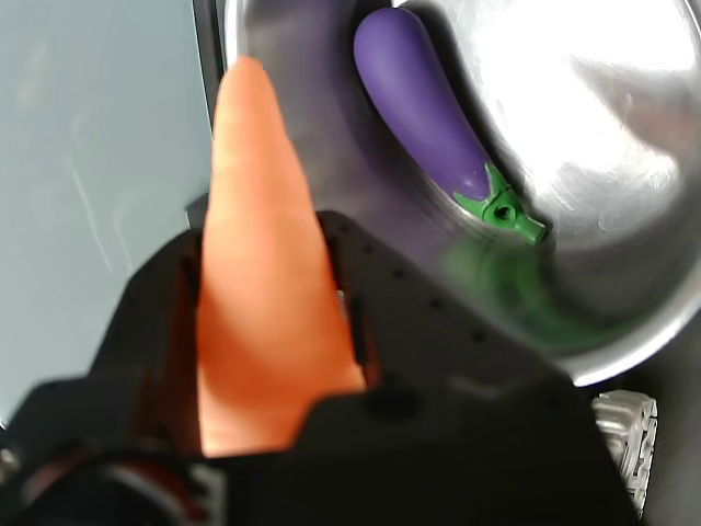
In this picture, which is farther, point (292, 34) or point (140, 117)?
point (140, 117)

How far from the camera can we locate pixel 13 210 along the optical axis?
0.327 m

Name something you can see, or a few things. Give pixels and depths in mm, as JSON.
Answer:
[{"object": "purple eggplant", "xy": [428, 115], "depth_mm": 221}]

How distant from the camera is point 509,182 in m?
0.232

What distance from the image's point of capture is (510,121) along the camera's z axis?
0.711 ft

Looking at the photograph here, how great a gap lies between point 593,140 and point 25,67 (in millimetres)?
403

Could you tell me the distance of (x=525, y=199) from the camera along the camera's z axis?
9.07 inches

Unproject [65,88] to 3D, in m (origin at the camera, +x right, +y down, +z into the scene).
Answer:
(-0.231, -0.150, 0.317)

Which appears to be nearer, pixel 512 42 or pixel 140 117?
pixel 512 42

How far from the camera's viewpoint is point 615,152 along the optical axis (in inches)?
7.18

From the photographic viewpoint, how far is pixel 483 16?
19.9 cm

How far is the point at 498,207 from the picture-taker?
0.746 feet

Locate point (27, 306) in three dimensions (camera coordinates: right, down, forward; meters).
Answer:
(-0.299, 0.039, 0.369)

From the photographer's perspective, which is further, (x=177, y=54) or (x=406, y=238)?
(x=177, y=54)

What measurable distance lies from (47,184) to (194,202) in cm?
15.6

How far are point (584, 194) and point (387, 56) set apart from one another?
119 millimetres

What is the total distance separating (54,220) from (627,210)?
42.8 cm

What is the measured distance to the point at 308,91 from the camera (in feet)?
0.754
